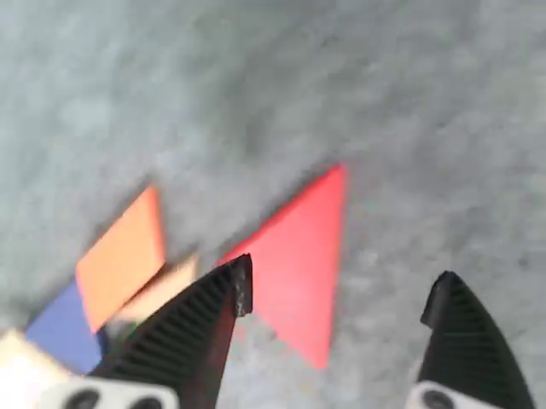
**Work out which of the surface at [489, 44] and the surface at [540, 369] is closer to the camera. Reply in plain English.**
The surface at [489, 44], by the look of it.

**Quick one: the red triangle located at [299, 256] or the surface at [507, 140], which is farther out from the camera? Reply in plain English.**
The farther one is the red triangle located at [299, 256].

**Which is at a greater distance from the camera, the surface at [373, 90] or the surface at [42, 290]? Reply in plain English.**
Farther: the surface at [42, 290]

